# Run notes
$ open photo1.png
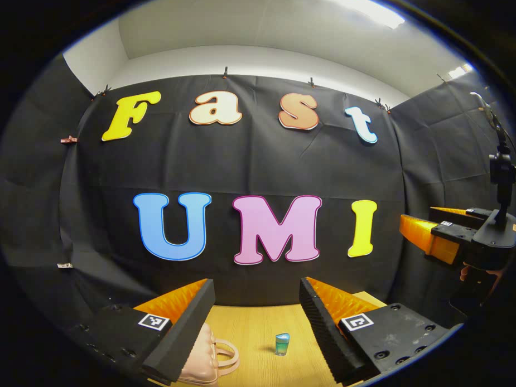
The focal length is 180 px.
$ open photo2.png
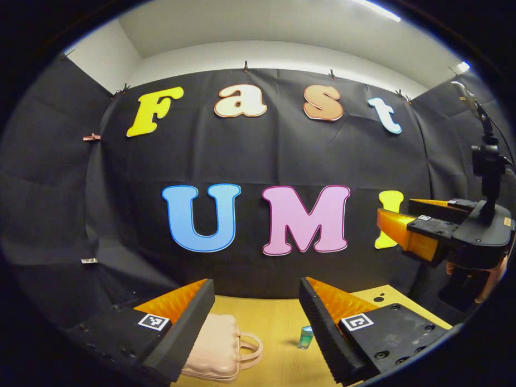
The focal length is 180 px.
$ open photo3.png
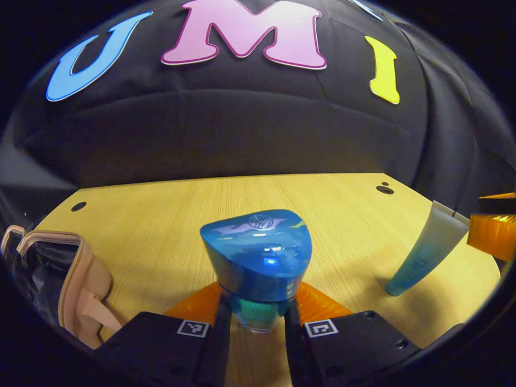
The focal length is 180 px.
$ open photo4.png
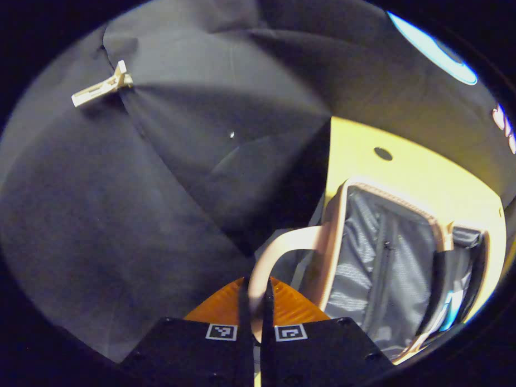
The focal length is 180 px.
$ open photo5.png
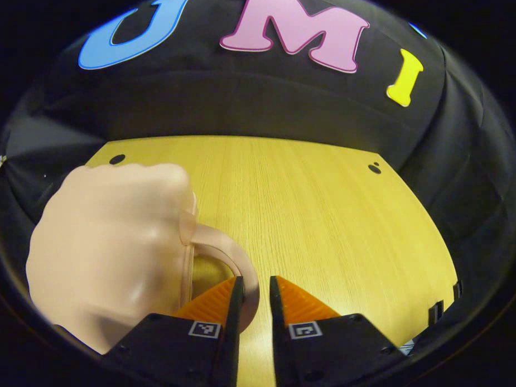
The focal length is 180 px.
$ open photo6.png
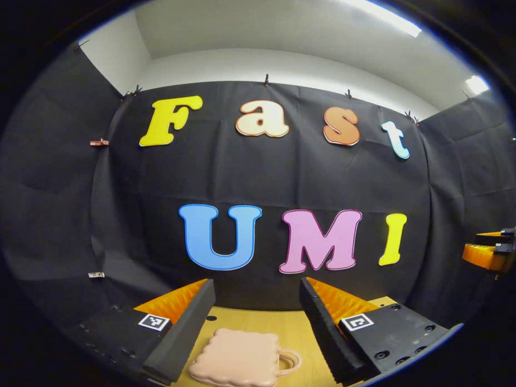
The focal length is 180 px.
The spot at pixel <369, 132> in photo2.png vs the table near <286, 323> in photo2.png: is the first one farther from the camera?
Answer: Yes
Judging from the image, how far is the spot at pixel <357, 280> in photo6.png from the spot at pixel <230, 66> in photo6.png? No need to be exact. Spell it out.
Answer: One thousand five hundred eighty millimetres
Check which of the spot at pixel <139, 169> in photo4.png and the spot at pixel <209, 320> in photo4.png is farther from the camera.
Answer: The spot at pixel <139, 169> in photo4.png
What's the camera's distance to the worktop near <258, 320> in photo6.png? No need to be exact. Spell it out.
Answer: Six hundred forty-nine millimetres
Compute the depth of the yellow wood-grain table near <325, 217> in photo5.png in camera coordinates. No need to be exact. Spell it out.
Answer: Three hundred twenty-two millimetres
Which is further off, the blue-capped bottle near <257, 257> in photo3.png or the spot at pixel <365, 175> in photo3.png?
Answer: The spot at pixel <365, 175> in photo3.png
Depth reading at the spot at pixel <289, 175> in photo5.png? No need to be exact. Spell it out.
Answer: Four hundred ten millimetres
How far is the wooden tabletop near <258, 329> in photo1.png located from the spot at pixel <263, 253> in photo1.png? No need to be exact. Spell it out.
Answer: Three hundred eighty-one millimetres
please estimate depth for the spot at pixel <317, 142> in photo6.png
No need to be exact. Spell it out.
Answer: Seven hundred seventy-one millimetres
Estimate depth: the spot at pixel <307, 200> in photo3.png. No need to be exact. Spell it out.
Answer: Three hundred fifty-eight millimetres
